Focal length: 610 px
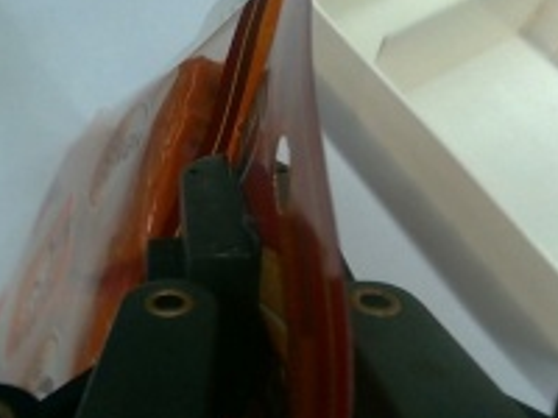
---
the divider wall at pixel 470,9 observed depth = 30.6 centimeters.
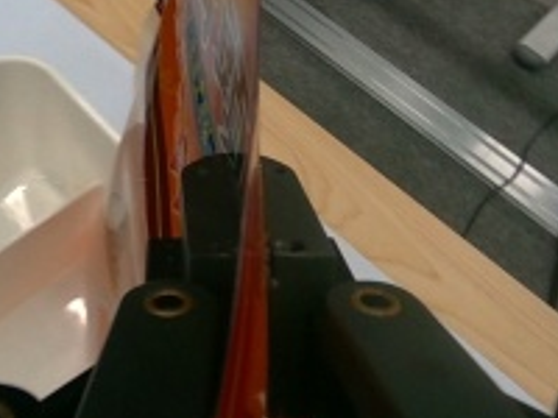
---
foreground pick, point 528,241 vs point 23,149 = Point 23,149.
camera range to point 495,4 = 142.5 centimeters.
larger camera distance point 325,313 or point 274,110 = Point 274,110.
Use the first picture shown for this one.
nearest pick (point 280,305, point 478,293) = Point 280,305.
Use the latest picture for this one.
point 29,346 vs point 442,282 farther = Point 442,282.
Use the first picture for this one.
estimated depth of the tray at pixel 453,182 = 27.9 centimeters.
